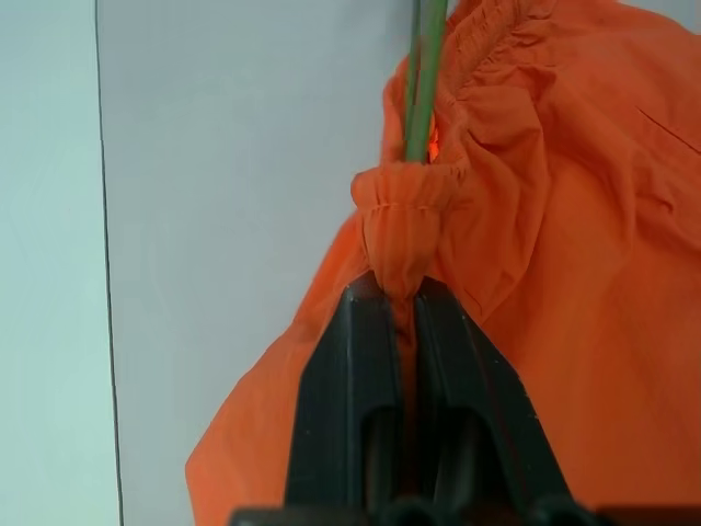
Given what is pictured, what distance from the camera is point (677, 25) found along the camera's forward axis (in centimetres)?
17.8

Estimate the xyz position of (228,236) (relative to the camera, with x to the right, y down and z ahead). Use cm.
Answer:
(-7.2, -1.7, 25.9)

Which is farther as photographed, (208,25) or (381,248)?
(208,25)

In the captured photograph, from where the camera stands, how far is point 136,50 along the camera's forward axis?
32.8 centimetres

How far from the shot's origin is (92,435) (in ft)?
0.835

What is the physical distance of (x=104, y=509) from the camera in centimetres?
23.8

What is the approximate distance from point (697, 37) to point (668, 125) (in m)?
0.050

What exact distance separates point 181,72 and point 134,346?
0.194m

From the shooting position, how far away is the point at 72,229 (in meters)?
0.301

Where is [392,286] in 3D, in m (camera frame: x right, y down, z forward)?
(0.008, 0.004, 0.077)

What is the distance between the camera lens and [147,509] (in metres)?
0.225

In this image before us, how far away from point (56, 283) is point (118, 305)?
0.059 m

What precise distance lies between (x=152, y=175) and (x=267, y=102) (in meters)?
0.094

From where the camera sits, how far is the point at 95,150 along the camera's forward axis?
0.314 m

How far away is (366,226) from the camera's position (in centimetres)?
8.0

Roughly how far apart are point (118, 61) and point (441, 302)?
362mm

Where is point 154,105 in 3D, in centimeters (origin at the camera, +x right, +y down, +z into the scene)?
(-13.9, -11.5, 30.7)

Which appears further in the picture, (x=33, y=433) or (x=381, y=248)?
(x=33, y=433)

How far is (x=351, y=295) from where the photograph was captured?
0.075 m
